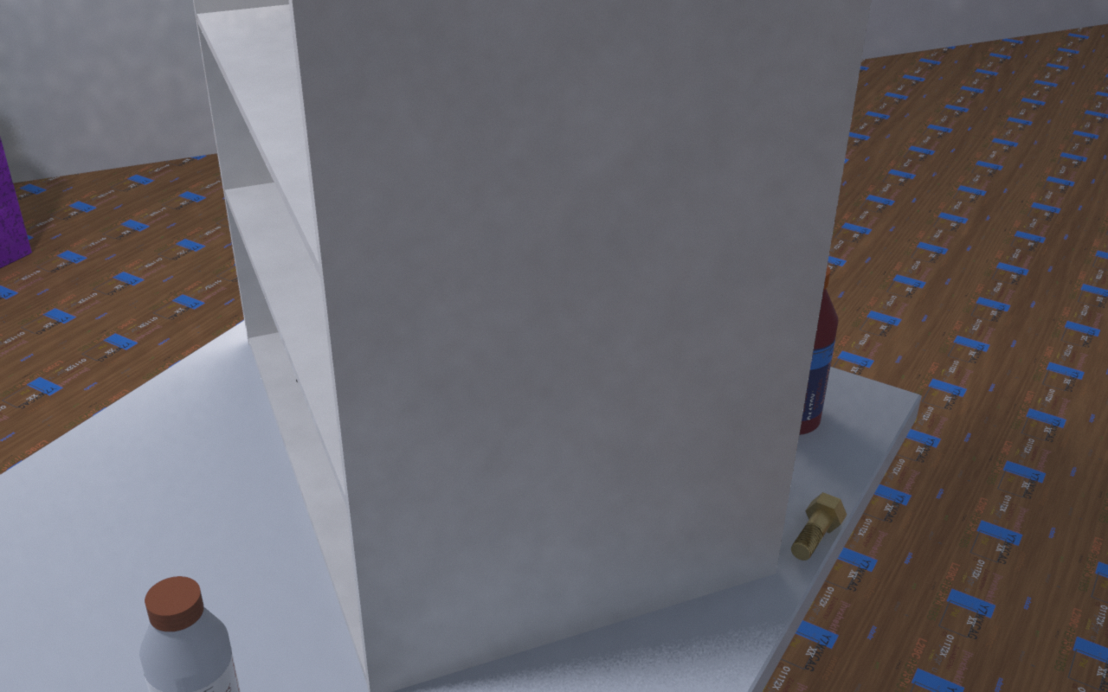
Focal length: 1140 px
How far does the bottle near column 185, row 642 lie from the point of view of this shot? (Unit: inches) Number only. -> 25.1
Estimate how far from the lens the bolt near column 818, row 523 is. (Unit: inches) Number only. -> 33.7
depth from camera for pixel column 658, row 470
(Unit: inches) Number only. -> 28.9
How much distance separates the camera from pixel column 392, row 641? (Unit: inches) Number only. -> 28.4
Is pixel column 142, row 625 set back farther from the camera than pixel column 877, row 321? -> no
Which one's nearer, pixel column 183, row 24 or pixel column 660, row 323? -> pixel column 660, row 323
